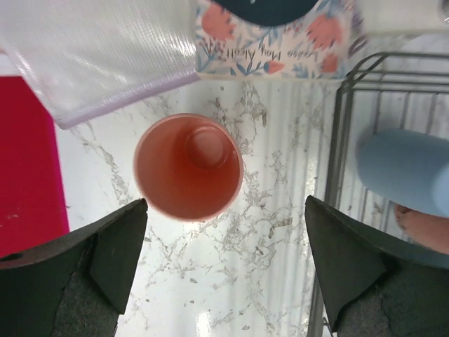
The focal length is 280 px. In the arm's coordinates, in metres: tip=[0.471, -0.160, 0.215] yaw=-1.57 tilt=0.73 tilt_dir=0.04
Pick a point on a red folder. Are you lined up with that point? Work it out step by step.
Red folder: pixel (24, 168)
Where the gripper would land if it went straight down: (231, 173)
Offset right in the picture ≈ -0.272 m
Offset up in the picture ≈ -0.009 m
Picture right, in the arm's axes = (cos(yaw), sin(yaw)) = (cos(-1.57), sin(-1.57)) = (0.001, -1.000)
Picture up, in the arm's axes = (-sin(yaw), cos(yaw)) = (1.000, 0.001)
Move = offset right * picture right + offset up * picture up = -0.272 * (0.001, -1.000) + (-0.009) * (1.000, 0.001) = (-0.009, 0.272) m
Goal = tip + move = (0.471, -0.160) + (-0.009, 0.272) = (0.462, 0.112) m
Distance to move = sqrt((-0.009)^2 + 0.272^2) = 0.272 m
Lined up (within 0.02 m)? 0.272 >= 0.02, so no
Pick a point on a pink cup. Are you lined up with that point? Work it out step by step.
Pink cup: pixel (188, 166)
Where the gripper would land if it went straight down: (231, 173)
Offset right in the picture ≈ -0.053 m
Offset up in the picture ≈ -0.004 m
Picture right, in the arm's axes = (cos(yaw), sin(yaw)) = (cos(-1.57), sin(-1.57)) = (0.001, -1.000)
Picture up, in the arm's axes = (-sin(yaw), cos(yaw)) = (1.000, 0.001)
Move = offset right * picture right + offset up * picture up = -0.053 * (0.001, -1.000) + (-0.004) * (1.000, 0.001) = (-0.004, 0.053) m
Goal = tip + move = (0.471, -0.160) + (-0.004, 0.053) = (0.467, -0.107) m
Distance to move = sqrt((-0.004)^2 + 0.053^2) = 0.053 m
Lined up (within 0.02 m)? 0.053 >= 0.02, so no
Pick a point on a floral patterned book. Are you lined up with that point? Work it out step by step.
Floral patterned book: pixel (273, 35)
Where the gripper would land if it went straight down: (231, 173)
Offset right in the picture ≈ 0.036 m
Offset up in the picture ≈ 0.117 m
Picture right, in the arm's axes = (cos(yaw), sin(yaw)) = (cos(-1.57), sin(-1.57)) = (0.001, -1.000)
Picture up, in the arm's axes = (-sin(yaw), cos(yaw)) = (1.000, 0.001)
Move = offset right * picture right + offset up * picture up = 0.036 * (0.001, -1.000) + 0.117 * (1.000, 0.001) = (0.117, -0.036) m
Goal = tip + move = (0.471, -0.160) + (0.117, -0.036) = (0.588, -0.196) m
Distance to move = sqrt(0.117^2 + (-0.036)^2) = 0.122 m
Lined up (within 0.02 m)? 0.122 >= 0.02, so no
